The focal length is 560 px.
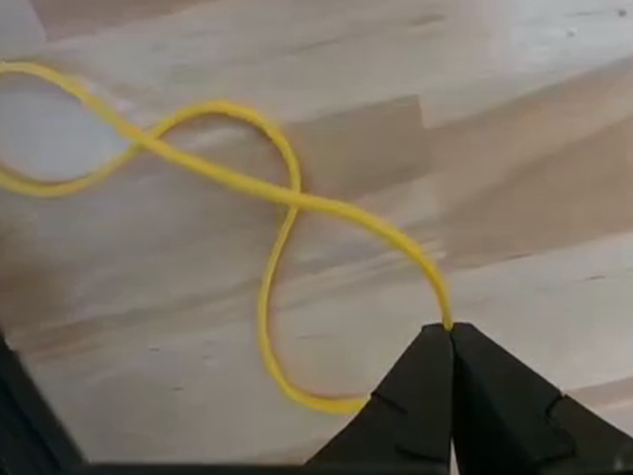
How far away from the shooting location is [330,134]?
4.60 inches

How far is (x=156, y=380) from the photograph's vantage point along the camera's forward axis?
0.489 ft

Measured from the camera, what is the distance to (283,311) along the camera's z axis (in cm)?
13.6

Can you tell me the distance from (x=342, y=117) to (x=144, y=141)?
0.041m

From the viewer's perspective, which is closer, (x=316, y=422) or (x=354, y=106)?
(x=354, y=106)

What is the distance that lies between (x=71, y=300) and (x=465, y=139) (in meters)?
0.098

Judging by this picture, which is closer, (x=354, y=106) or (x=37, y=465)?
(x=354, y=106)

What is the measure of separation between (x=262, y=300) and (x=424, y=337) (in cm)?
4.8

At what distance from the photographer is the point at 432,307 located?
0.435 feet

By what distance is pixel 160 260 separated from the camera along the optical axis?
13.4 centimetres

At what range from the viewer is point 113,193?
12.7 centimetres

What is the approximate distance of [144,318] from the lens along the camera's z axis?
141mm

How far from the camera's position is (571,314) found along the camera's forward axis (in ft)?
0.426

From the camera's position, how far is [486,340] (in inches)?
3.70

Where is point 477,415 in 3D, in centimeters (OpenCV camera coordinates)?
(2.3, 2.5, 7.6)

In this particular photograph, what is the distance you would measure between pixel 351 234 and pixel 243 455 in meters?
0.074

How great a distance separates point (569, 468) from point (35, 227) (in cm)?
12.0

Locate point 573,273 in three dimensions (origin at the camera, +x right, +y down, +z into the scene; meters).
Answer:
(0.060, 0.008, 0.125)

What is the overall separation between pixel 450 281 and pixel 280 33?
0.065 meters

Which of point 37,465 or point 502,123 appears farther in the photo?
point 37,465

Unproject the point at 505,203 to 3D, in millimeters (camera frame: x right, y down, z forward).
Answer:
(42, -7, 119)
